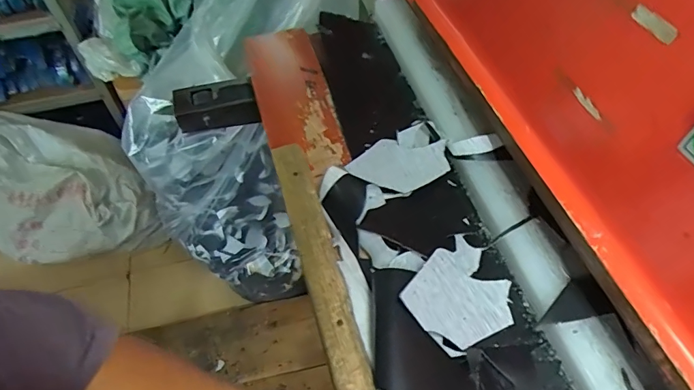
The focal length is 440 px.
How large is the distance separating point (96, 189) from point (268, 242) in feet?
1.936

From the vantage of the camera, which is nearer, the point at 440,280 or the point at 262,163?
the point at 440,280

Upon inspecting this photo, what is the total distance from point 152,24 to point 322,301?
3.362ft

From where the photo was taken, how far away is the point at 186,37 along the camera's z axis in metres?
0.922

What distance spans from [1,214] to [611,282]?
1.656 metres

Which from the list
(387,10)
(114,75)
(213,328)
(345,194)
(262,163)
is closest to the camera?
(345,194)

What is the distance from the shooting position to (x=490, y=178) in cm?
56.8

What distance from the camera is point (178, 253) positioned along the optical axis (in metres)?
1.558

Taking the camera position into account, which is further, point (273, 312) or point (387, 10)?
point (273, 312)

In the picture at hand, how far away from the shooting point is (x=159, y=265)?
157.9cm

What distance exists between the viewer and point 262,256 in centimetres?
123.3

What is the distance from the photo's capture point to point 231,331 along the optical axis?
134.6cm

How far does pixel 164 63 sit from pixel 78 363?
0.749m

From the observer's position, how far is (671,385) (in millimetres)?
370

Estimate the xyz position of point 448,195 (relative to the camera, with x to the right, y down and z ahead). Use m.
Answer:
(0.134, 0.000, 0.586)

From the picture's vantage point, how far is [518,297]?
503 mm

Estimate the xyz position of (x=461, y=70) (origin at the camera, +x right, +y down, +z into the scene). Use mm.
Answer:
(163, -176, 626)

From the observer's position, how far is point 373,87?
0.749 meters

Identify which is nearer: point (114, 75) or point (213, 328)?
point (114, 75)

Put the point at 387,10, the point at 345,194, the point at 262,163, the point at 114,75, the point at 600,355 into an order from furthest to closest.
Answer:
1. the point at 114,75
2. the point at 262,163
3. the point at 387,10
4. the point at 345,194
5. the point at 600,355

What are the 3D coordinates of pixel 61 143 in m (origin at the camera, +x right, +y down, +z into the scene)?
(-0.888, -0.160, 1.371)

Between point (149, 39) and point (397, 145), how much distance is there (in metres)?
0.832

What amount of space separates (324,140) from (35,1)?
1075 mm
